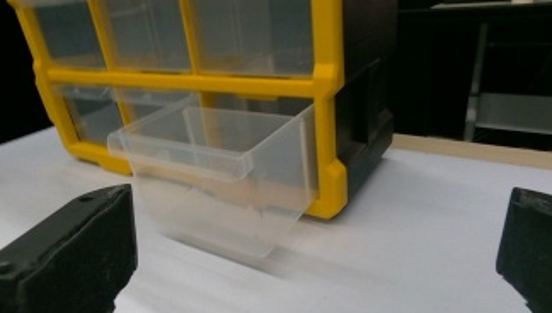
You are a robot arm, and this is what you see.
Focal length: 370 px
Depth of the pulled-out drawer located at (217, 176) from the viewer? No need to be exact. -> 211 mm
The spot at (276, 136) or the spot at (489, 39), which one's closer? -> the spot at (276, 136)
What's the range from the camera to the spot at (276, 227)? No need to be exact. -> 253 mm
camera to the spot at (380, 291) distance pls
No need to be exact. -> 235 mm
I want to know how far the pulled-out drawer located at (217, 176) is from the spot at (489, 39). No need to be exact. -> 1651 mm
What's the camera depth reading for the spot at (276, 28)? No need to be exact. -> 272 mm
